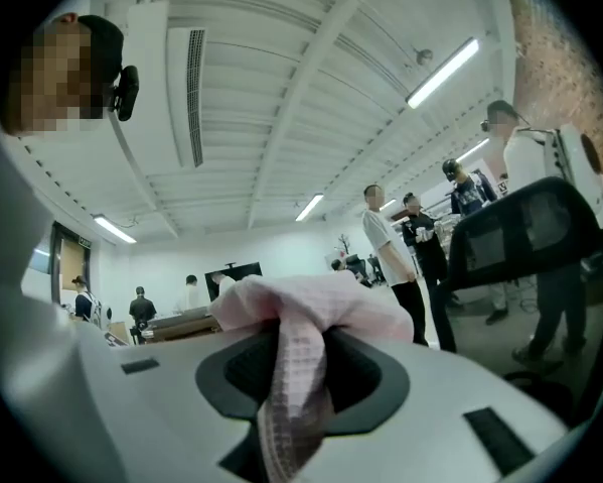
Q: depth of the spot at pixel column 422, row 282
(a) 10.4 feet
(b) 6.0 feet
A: a
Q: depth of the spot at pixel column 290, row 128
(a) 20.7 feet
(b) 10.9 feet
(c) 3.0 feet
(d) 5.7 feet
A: d
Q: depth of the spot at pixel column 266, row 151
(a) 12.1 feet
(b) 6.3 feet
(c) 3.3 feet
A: b
